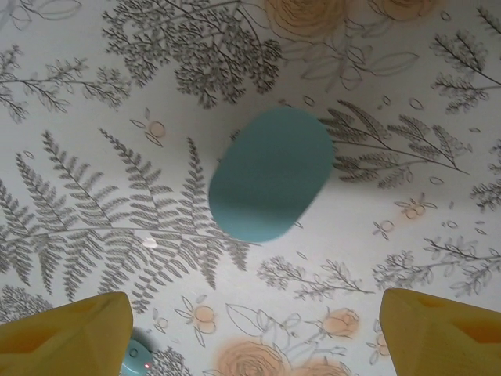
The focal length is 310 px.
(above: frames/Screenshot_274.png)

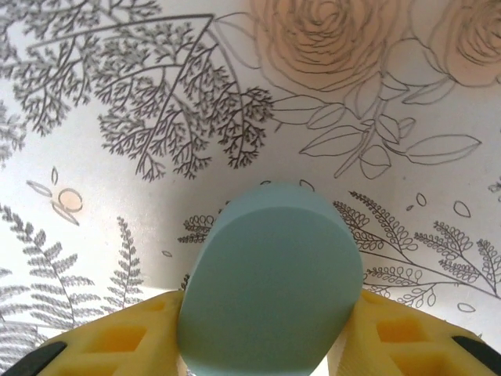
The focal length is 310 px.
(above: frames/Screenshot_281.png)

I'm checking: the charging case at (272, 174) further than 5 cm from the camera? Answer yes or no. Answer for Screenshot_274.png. Yes
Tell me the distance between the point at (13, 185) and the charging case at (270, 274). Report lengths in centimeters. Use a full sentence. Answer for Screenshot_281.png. The charging case at (270, 274) lies at a distance from the point at (13, 185) of about 8.3 cm.
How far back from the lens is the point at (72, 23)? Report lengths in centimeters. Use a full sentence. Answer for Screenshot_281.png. From where the picture was taken, the point at (72, 23) is about 7.8 cm away.
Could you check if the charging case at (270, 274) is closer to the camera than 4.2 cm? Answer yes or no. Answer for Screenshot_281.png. No
